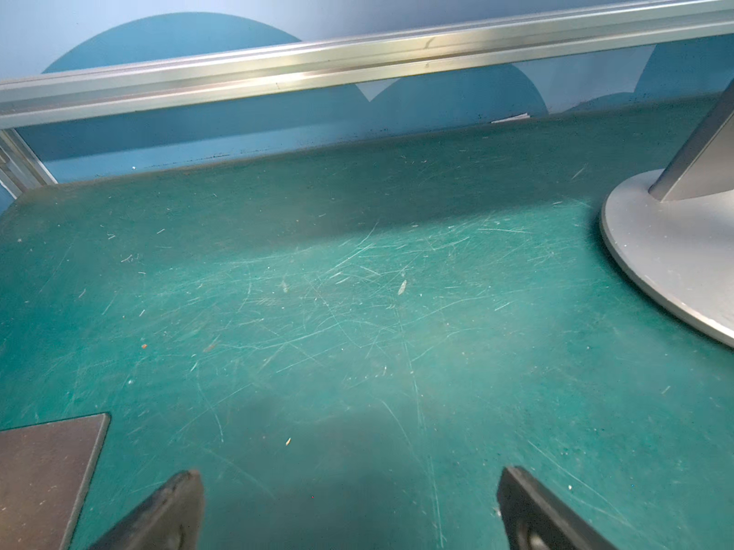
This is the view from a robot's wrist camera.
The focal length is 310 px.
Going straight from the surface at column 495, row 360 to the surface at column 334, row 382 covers 9.7 cm.
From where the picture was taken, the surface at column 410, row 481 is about 14.6 cm away.
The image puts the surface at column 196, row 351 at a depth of 19.4 cm.
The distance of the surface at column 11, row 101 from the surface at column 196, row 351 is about 27.4 cm.
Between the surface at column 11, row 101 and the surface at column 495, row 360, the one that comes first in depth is the surface at column 495, row 360.
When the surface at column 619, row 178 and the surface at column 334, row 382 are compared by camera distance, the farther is the surface at column 619, row 178.
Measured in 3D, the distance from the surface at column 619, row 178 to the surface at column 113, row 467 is 42.8 cm.
